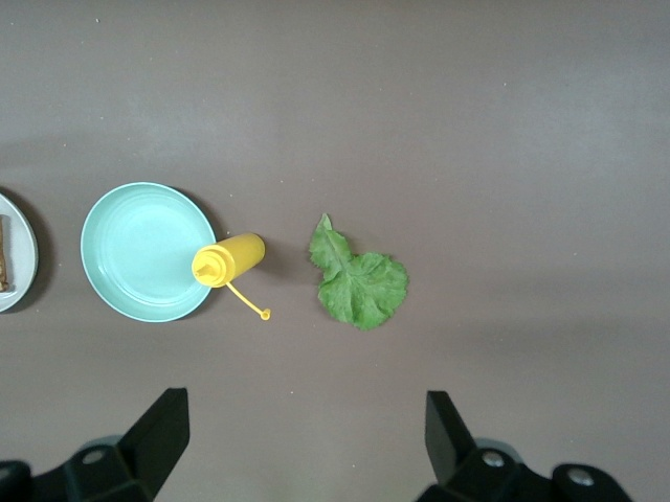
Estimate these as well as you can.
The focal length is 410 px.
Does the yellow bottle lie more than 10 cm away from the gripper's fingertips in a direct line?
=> yes
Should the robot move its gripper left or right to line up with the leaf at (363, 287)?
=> right
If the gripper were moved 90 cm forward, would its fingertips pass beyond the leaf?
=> yes
